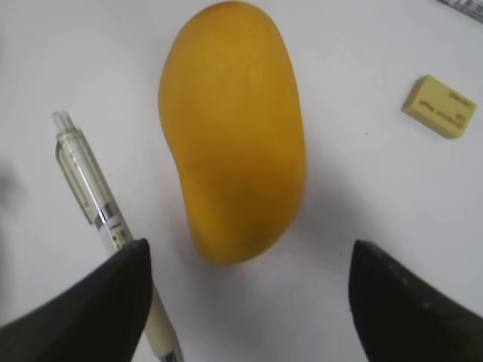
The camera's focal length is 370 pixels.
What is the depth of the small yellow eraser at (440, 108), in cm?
19.4
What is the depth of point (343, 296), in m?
0.204
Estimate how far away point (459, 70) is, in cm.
21.2
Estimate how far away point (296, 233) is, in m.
0.203
